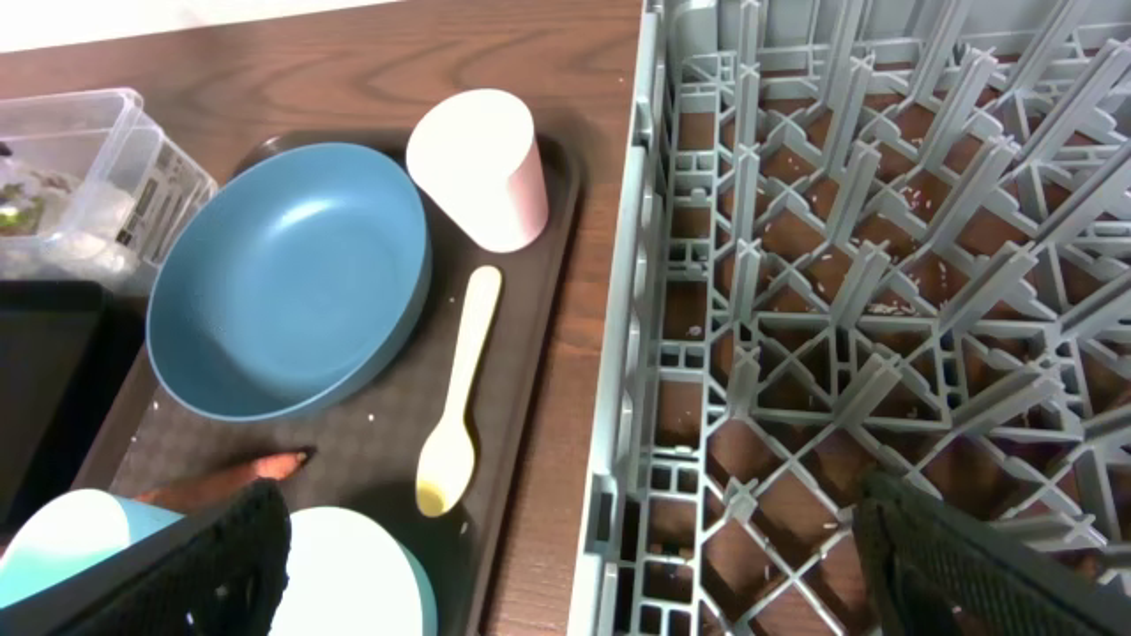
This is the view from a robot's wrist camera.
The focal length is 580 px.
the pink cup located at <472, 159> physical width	7 centimeters
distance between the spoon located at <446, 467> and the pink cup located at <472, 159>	18 centimeters
